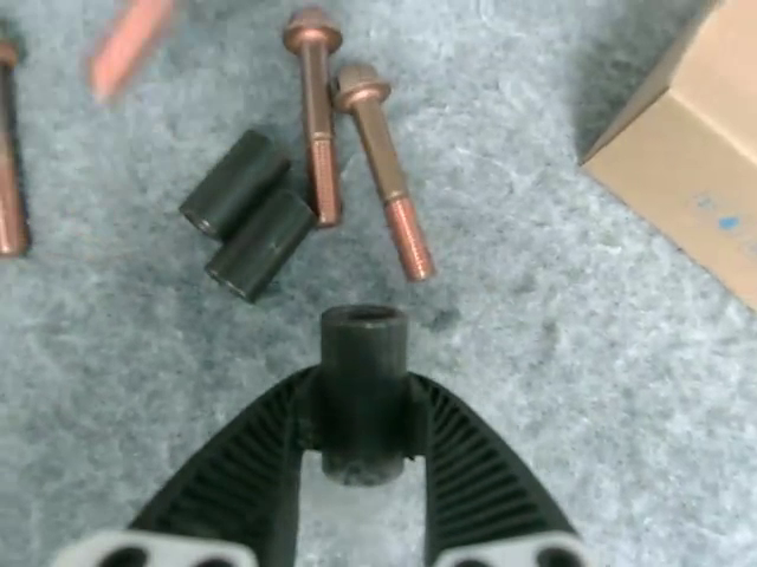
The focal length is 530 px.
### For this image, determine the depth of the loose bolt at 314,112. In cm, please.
Approx. 17.7 centimeters

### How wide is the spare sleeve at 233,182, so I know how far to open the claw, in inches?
Approx. 0.7 inches

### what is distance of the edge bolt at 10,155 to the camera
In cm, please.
Approx. 15.9 centimeters

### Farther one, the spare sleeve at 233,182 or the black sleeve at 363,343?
The spare sleeve

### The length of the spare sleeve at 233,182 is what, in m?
Approx. 0.036 meters

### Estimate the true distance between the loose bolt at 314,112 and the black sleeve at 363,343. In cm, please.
Approx. 9.8 centimeters

